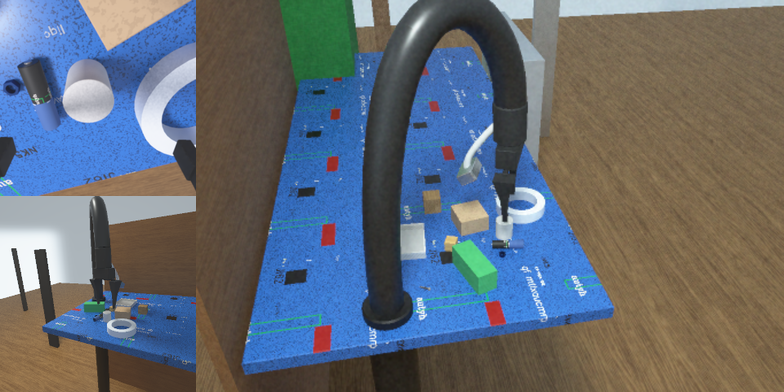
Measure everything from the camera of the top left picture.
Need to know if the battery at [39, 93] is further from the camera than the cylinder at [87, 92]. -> yep
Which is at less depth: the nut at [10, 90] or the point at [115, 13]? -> the point at [115, 13]
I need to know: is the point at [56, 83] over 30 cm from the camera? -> nope
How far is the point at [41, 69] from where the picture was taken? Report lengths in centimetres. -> 13.5 cm
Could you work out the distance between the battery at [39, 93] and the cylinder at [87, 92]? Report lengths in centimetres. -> 4.8 cm
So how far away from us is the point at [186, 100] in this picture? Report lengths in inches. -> 6.9 in
